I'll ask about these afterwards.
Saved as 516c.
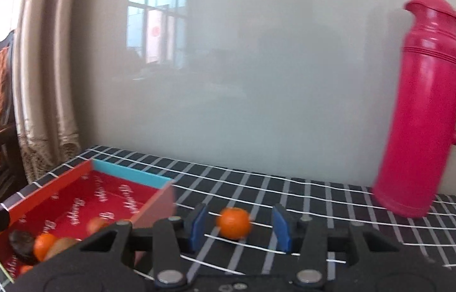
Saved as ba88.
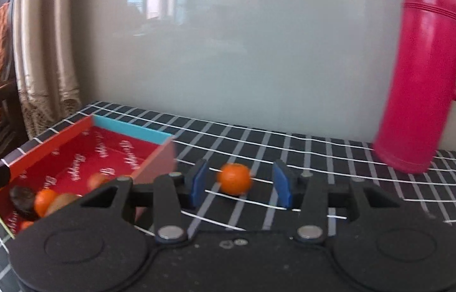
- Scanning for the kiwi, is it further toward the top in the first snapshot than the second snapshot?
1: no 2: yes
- 1
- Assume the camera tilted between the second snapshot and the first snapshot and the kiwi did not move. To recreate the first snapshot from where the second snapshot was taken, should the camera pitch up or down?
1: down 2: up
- 2
